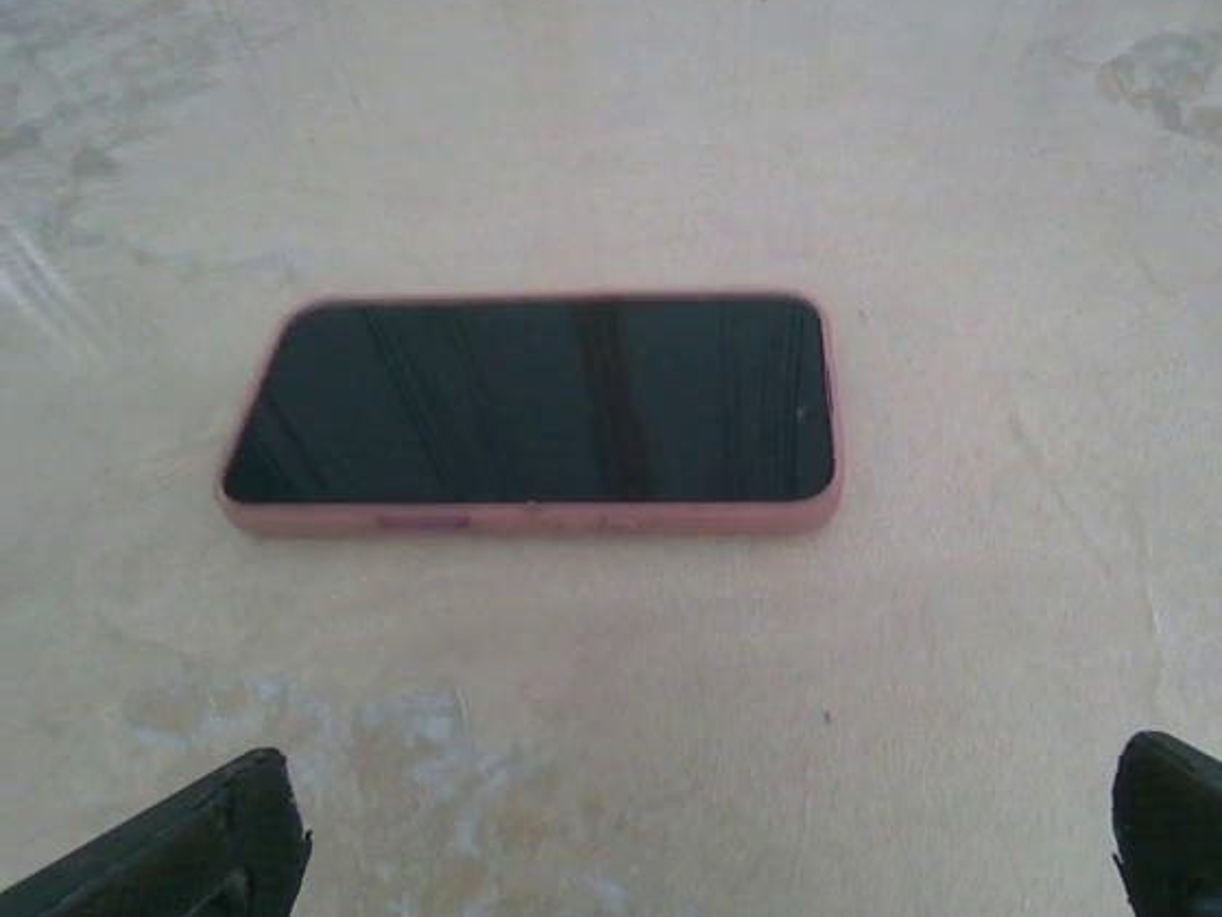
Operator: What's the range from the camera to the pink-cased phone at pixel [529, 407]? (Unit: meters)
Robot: 0.212 m
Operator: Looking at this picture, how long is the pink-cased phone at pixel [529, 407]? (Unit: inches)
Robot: 5.8 in
